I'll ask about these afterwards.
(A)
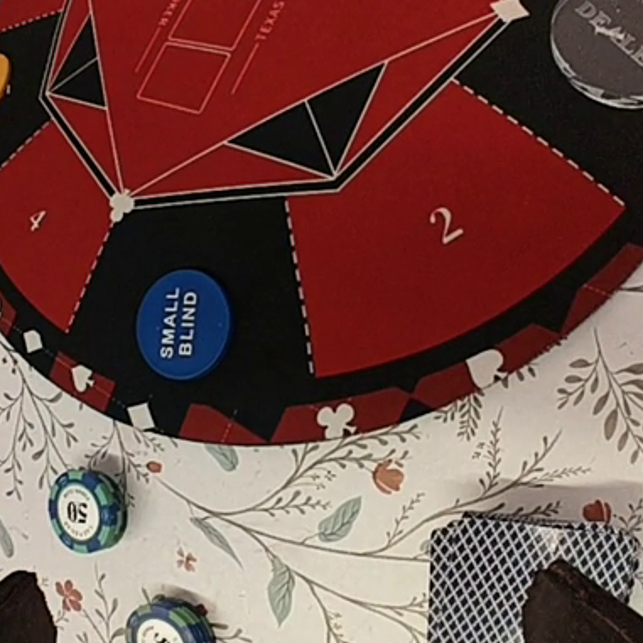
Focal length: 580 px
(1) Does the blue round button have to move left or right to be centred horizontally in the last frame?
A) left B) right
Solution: B
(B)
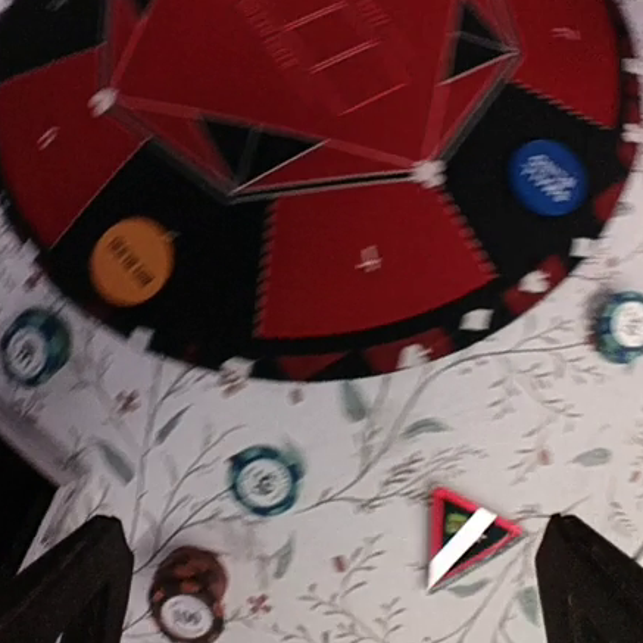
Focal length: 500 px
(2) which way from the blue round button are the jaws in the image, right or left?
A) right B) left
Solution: B
